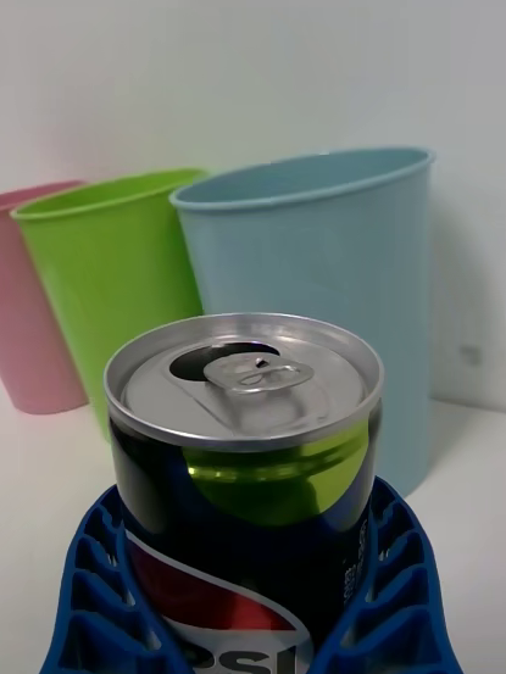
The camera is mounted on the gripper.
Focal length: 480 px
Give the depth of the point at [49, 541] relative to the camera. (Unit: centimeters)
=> 35.3 cm
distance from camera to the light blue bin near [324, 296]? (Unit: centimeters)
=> 25.5 cm
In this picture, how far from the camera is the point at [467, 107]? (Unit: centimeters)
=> 31.6 cm
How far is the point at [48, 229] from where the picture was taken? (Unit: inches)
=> 13.2 in
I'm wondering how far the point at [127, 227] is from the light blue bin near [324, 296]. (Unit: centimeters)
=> 15.7 cm
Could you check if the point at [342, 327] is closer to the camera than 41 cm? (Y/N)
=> Y
